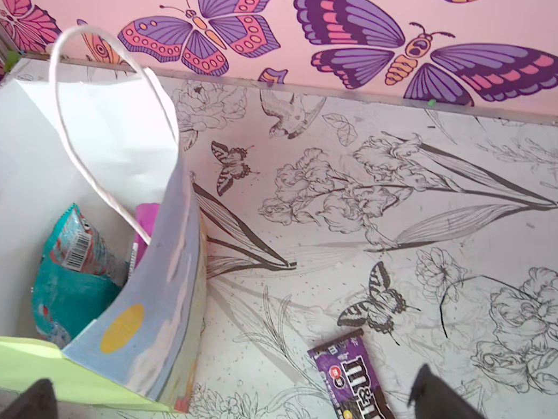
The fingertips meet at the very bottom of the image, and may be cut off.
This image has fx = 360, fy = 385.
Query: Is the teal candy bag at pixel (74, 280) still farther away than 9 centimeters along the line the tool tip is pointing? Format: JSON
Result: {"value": true}
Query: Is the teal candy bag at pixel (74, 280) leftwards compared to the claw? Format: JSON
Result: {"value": true}
